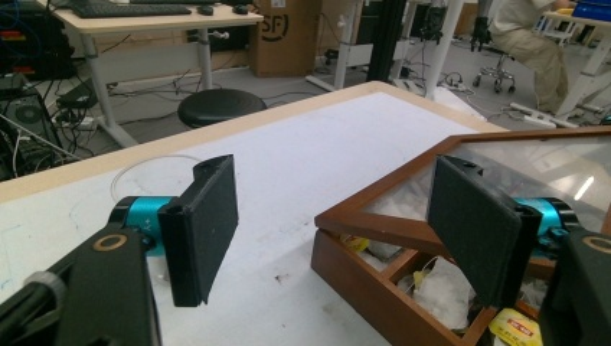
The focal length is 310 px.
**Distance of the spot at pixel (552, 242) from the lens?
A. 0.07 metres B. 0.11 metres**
A

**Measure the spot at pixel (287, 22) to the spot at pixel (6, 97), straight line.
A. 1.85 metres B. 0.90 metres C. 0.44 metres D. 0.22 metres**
A

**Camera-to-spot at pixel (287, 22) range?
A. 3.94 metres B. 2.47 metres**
B

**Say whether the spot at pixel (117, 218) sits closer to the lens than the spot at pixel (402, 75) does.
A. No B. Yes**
B

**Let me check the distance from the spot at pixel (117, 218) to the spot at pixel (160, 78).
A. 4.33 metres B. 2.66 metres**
B

